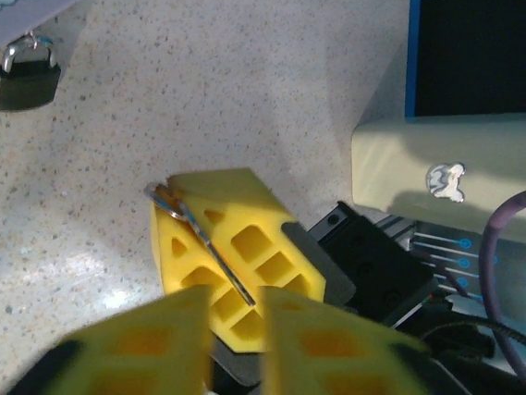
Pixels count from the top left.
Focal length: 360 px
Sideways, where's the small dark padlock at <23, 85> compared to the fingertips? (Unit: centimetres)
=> 11 cm to the left, roughly.
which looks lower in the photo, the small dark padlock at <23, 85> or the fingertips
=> The fingertips are lower in the photo.
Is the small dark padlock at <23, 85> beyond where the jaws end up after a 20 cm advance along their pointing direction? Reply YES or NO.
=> NO
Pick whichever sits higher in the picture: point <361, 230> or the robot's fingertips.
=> Point <361, 230> is higher in the picture.
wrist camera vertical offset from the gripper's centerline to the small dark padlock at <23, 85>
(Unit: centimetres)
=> Shift 3 cm up to line up.
